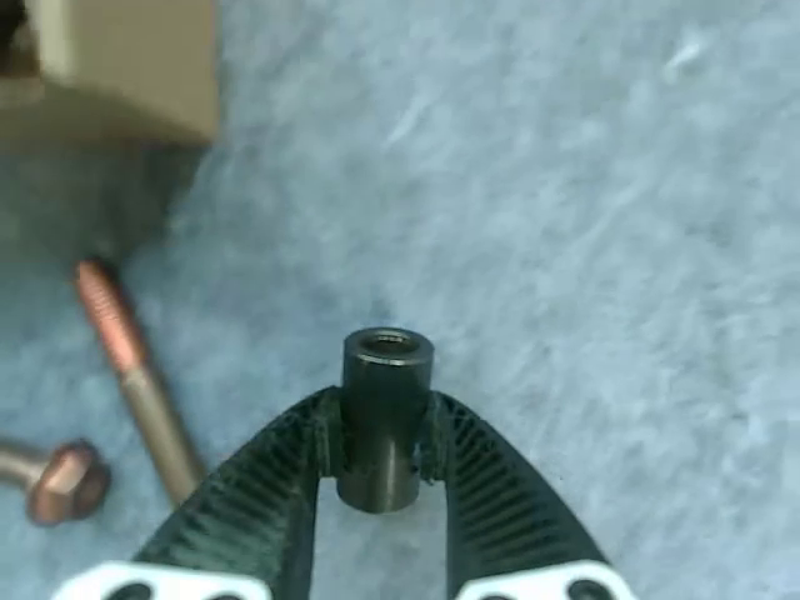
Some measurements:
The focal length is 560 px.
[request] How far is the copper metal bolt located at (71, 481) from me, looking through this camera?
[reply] ~0.133 m
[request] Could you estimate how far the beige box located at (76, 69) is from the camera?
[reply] ~0.083 m
